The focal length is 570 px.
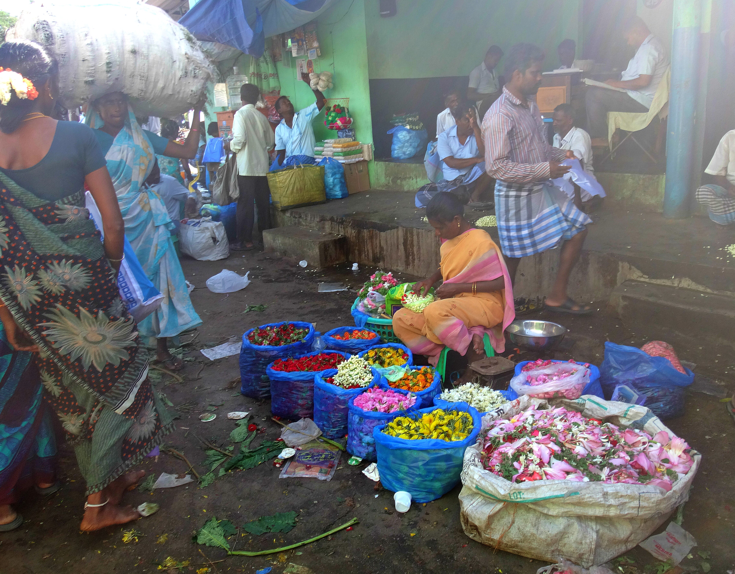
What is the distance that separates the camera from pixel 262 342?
393cm

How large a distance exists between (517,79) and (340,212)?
4035 millimetres

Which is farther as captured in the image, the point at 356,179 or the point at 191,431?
the point at 356,179

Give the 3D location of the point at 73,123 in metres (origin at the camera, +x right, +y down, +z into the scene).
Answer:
(-1.27, -0.71, 2.48)

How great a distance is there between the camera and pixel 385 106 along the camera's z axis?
29.5 feet

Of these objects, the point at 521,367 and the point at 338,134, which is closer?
the point at 521,367

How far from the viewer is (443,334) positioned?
3.53 metres

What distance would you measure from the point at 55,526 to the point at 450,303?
2.41m

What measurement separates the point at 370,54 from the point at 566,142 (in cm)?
384

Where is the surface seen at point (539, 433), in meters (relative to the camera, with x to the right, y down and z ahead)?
(0.76, 0.65, 2.54)

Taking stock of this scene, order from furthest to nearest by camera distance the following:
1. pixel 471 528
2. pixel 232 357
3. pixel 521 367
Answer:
pixel 232 357
pixel 521 367
pixel 471 528

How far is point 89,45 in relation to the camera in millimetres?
3246

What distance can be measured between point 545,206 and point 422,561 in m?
2.76

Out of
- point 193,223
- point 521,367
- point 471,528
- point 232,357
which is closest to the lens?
point 471,528

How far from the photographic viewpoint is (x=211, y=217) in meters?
8.85

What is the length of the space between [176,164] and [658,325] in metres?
6.95

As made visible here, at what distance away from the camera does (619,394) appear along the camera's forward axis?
10.0 ft

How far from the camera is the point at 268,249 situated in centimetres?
817

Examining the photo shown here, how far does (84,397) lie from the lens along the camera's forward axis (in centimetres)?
266

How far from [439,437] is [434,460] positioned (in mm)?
110

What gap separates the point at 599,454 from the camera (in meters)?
2.40

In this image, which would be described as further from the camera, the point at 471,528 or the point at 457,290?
the point at 457,290

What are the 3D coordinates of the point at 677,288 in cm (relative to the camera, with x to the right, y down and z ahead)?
(229, 1, 423)
